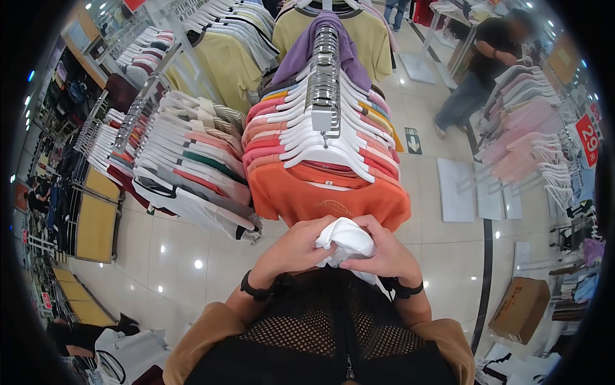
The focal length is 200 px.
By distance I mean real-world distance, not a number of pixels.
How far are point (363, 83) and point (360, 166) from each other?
0.844 feet

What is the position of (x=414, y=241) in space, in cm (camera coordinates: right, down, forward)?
(83.6, 42.0, 139.0)

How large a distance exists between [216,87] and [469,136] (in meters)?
2.22

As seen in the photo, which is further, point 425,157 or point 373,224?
point 425,157

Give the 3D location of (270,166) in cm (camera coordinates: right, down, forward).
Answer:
(-8.9, -5.0, 43.0)

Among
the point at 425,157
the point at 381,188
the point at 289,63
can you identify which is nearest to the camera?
the point at 381,188

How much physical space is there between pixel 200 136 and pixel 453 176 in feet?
6.10

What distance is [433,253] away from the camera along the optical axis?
131.9 centimetres

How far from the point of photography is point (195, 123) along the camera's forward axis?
45.8cm

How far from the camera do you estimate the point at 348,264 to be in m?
0.30

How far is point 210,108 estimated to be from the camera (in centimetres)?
50.3

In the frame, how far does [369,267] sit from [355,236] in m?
0.06

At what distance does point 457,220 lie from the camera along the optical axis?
1347 millimetres

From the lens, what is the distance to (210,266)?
1.30 meters

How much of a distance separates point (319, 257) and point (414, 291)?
21.6 cm

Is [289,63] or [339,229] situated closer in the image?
[339,229]

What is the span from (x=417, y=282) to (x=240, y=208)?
0.51 m

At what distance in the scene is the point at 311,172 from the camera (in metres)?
0.44

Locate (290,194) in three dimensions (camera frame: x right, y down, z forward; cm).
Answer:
(-5.6, 1.5, 53.3)

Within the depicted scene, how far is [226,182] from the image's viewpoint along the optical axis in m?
0.52

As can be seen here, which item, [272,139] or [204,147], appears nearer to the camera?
[272,139]

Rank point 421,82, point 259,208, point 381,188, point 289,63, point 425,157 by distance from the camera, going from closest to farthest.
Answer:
point 381,188, point 289,63, point 259,208, point 425,157, point 421,82

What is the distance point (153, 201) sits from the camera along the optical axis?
62.7 cm
